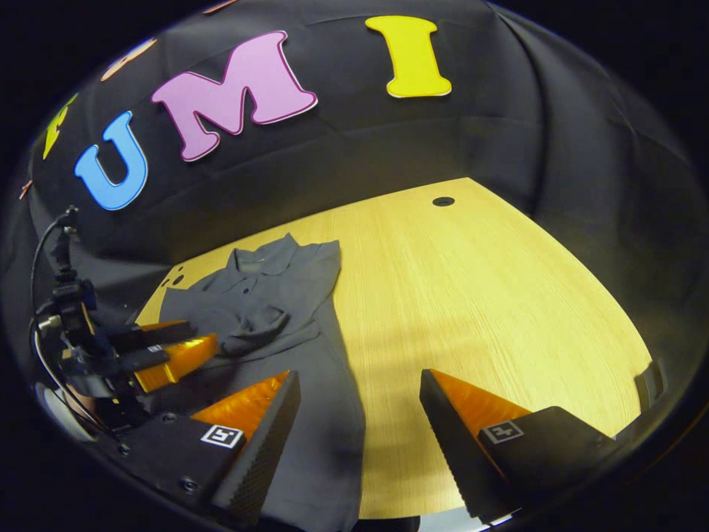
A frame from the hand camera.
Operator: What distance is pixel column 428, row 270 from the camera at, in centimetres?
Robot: 36.6 centimetres
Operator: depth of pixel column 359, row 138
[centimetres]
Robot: 51.5 centimetres
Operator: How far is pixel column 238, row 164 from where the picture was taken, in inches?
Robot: 20.1 inches
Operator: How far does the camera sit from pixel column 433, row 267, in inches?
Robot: 14.4 inches
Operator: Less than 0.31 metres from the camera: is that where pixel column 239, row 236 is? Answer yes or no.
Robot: no
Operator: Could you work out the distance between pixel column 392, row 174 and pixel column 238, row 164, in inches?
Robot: 16.0 inches
